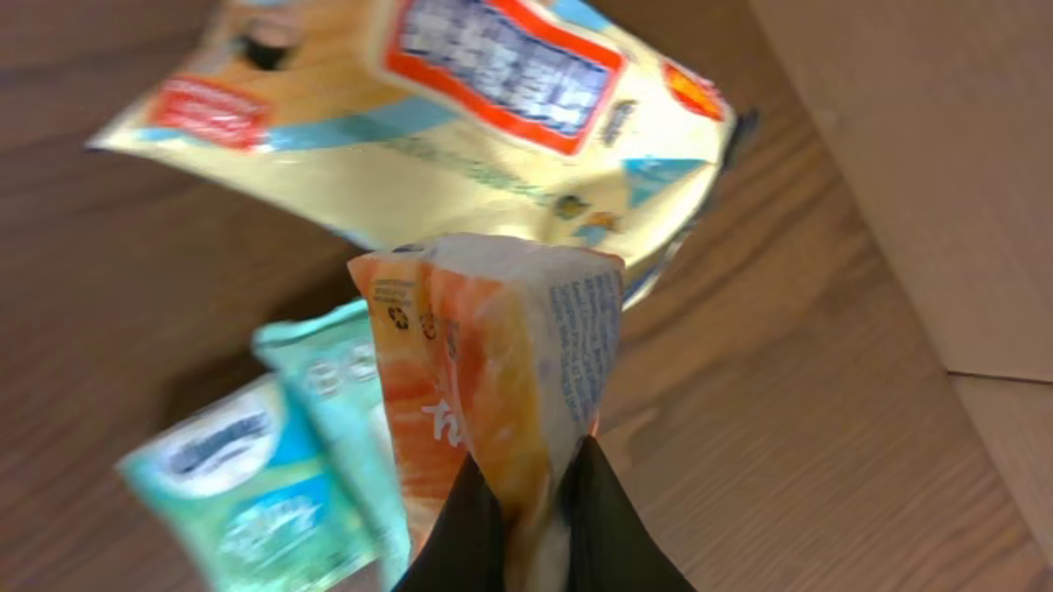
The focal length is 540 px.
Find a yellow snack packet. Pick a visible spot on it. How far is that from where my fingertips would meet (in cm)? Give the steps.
Where the fingertips would meet: at (520, 489), depth ≈ 9.5 cm
Yellow snack packet: at (418, 120), depth ≈ 18.5 cm
Forward = object depth - fingertip depth = 18.5 - 9.5 = 9.0 cm
Right of the fingertips ≈ -3.5 cm
Down from the fingertips ≈ -9.5 cm
Straight-line distance = sqrt(forward^2 + right^2 + down^2) = sqrt(9.0^2 + (-3.5)^2 + (-9.5)^2) = 13.5 cm
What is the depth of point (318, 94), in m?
0.17
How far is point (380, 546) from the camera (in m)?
0.19
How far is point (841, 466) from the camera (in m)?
0.27
